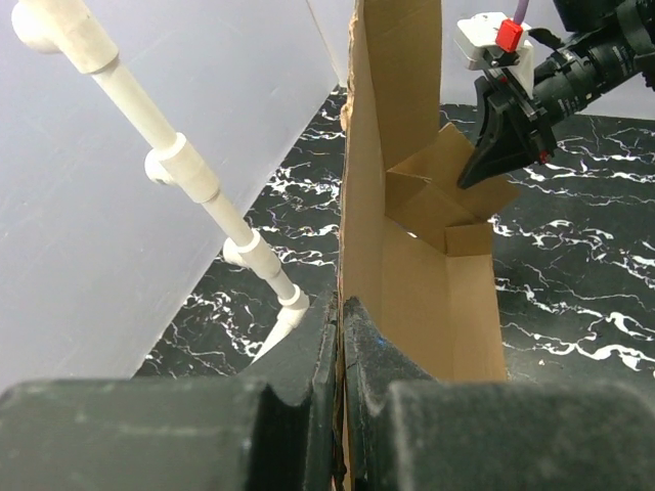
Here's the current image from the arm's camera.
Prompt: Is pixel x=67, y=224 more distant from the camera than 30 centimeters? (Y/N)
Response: Y.

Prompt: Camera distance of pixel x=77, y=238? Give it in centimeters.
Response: 59.4 centimeters.

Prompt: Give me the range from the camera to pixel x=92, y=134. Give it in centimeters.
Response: 58.4 centimeters.

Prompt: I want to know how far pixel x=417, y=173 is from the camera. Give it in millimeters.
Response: 463 millimeters.

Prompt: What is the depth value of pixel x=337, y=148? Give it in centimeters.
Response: 83.4 centimeters.

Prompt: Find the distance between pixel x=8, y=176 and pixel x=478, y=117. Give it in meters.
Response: 0.525 meters.

